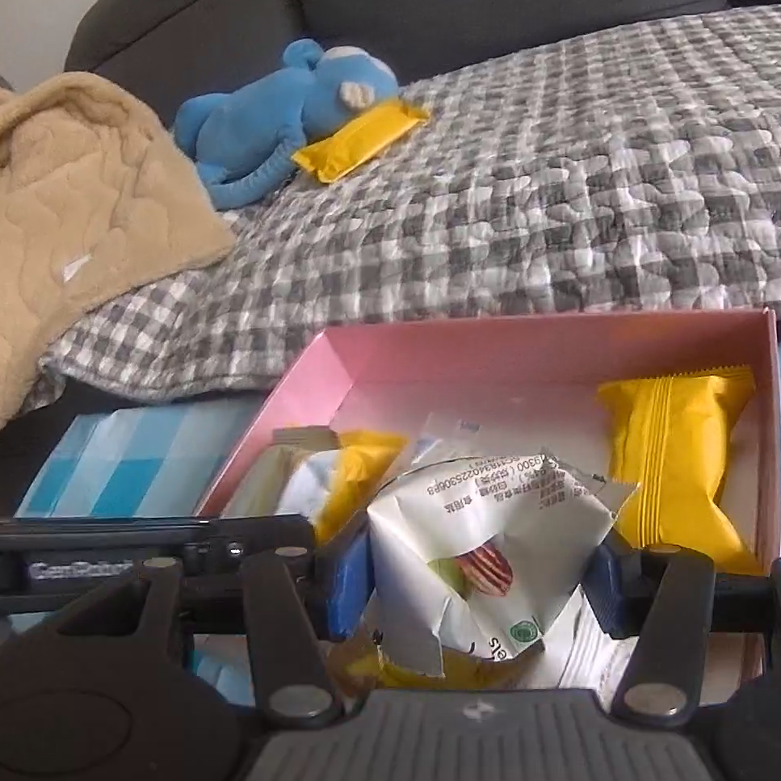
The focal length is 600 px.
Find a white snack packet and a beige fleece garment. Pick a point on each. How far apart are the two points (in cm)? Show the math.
White snack packet: at (483, 544), depth ≈ 12.8 cm
Beige fleece garment: at (75, 202), depth ≈ 62.5 cm
Offset in the image plane ≈ 58.7 cm
Depth offset = 62.5 − 12.8 = 49.7 cm
Distance = √(offset in the image plane² + depth offset²) = √(58.7² + 49.7²) = 76.9 cm
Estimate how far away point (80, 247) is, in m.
0.59
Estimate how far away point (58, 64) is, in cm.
100.1
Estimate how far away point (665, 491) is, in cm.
20.1
